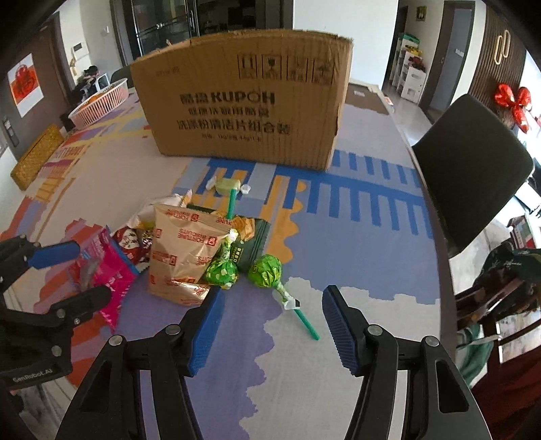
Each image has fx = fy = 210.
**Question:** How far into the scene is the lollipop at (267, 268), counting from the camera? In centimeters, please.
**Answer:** Roughly 14.6 centimeters

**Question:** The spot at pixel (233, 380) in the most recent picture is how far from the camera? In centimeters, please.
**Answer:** Roughly 12.3 centimeters

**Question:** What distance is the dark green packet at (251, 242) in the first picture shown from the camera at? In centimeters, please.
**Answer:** Roughly 17.7 centimeters

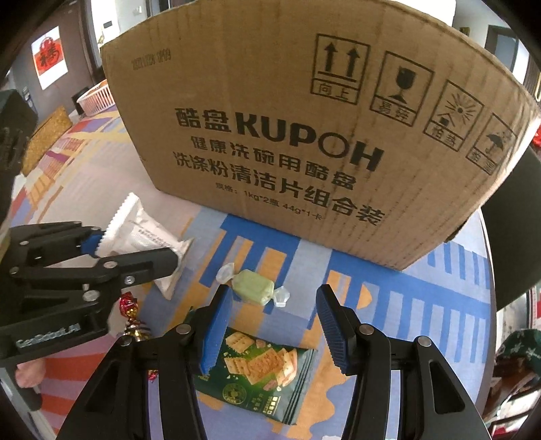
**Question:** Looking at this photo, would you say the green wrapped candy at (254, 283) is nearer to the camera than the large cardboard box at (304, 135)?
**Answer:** Nope

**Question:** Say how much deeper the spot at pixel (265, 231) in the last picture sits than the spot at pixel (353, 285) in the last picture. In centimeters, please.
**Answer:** Roughly 2.3 centimeters

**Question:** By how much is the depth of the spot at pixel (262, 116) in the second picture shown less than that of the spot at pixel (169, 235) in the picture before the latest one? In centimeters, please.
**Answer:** 5.5 centimeters

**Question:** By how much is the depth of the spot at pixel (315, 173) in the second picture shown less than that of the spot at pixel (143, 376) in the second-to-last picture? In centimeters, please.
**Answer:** 2.3 centimeters

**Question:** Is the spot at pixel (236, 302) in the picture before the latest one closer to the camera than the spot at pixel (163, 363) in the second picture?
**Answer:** Nope

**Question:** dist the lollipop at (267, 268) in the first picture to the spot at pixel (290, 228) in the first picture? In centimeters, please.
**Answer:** Roughly 5.7 centimeters

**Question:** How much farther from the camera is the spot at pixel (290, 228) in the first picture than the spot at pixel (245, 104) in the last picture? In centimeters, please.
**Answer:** 11.7 centimeters

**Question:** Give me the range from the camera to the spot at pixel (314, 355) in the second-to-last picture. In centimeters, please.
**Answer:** Roughly 13.4 centimeters

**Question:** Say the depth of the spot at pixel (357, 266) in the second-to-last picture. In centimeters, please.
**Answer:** Roughly 17.0 centimeters

